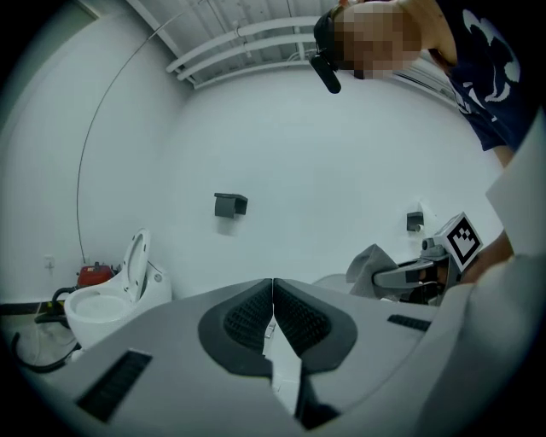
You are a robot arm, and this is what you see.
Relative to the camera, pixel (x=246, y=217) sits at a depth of 78.8 cm.
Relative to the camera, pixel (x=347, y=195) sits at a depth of 67.2 cm.
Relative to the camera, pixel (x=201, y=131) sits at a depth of 102.2 cm.
